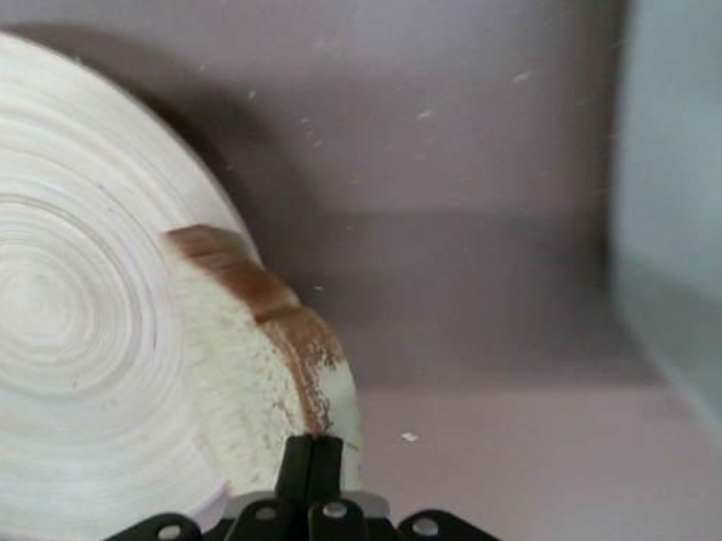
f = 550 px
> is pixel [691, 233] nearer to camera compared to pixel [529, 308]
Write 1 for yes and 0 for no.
1
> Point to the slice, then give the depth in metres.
[263, 384], 0.169 m
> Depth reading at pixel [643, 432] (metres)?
0.331
